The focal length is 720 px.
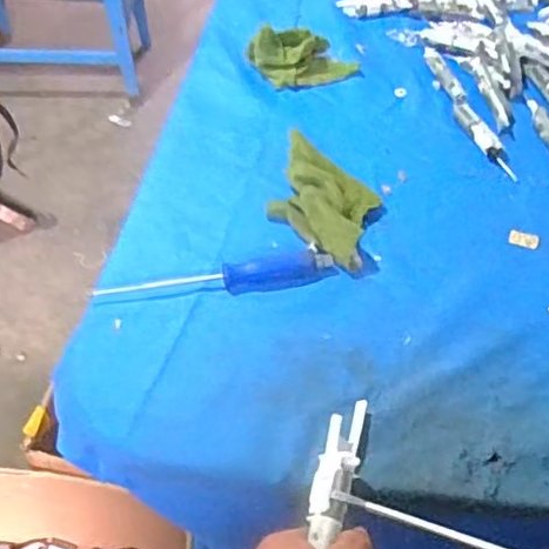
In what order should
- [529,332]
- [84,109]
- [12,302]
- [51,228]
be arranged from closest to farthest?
[529,332], [12,302], [51,228], [84,109]

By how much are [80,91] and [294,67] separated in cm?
128.7

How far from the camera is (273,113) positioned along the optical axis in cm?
75.4

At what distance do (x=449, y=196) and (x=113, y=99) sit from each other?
146.2 centimetres

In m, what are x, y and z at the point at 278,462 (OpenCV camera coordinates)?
(0.002, 0.125, 0.469)

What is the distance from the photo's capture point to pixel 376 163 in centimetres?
70.6

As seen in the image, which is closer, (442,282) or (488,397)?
(488,397)

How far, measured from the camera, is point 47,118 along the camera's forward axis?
6.012 ft

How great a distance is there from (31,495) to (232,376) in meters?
0.635

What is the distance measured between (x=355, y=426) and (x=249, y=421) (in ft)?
0.239

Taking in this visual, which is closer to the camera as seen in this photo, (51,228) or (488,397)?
(488,397)

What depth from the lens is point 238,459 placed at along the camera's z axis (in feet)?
1.558

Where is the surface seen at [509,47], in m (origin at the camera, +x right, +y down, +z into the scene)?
(0.271, -0.259, 0.830)

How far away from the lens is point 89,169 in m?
1.754

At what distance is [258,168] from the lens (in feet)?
2.246

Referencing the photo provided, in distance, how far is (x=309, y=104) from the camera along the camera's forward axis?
2.526 ft

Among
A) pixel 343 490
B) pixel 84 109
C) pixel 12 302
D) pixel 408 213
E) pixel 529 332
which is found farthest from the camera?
pixel 84 109

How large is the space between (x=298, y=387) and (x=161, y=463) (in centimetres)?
10.7

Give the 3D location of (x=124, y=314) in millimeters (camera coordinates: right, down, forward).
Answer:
(-113, 31, 554)

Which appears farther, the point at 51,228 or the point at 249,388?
the point at 51,228

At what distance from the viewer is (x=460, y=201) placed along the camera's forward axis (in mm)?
666

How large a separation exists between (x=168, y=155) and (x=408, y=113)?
25.6 centimetres

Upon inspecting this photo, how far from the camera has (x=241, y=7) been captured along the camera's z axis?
3.025ft
